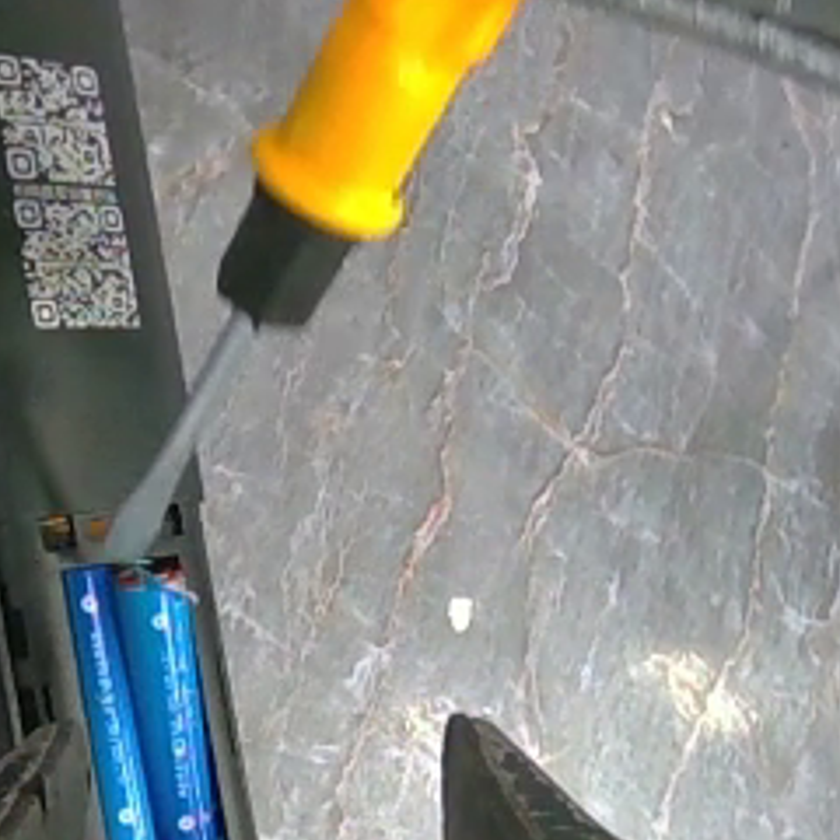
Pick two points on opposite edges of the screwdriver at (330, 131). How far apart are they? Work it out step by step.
True size ~ 1.5 cm
Endpoints: (288, 109), (408, 173)
Size in the image = sqrt((408 - 288)**2 + (173 - 109)**2) = 136 px
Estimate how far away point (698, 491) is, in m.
0.331
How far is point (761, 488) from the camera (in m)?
0.350
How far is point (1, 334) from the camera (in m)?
0.191
